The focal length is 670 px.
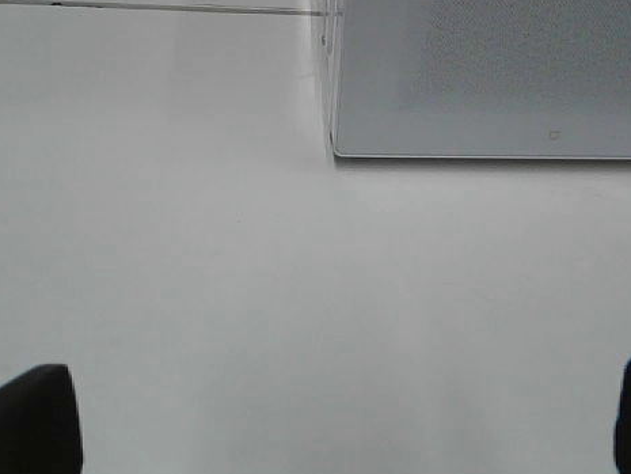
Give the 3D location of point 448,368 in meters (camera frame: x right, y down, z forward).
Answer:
(0.082, 0.082, 0.411)

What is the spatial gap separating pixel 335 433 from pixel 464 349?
0.100 meters

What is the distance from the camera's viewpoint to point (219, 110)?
57.7cm

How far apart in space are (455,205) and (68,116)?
0.325 m

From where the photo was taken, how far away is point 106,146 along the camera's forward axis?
1.786ft

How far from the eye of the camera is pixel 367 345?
0.422 m

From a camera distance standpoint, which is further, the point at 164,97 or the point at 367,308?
the point at 164,97

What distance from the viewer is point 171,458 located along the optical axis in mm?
373

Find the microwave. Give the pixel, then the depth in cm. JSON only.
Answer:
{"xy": [559, 50], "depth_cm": 45.1}

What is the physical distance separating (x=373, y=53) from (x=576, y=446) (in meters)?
0.274

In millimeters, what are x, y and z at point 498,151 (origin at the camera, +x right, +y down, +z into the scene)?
(143, -67, 516)

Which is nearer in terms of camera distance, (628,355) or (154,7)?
(628,355)

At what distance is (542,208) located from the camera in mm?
503

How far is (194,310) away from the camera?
0.439 meters

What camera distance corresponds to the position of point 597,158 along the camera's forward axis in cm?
52.3

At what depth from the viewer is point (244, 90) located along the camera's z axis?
0.596m

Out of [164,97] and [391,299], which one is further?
[164,97]

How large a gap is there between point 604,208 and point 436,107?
0.504 ft
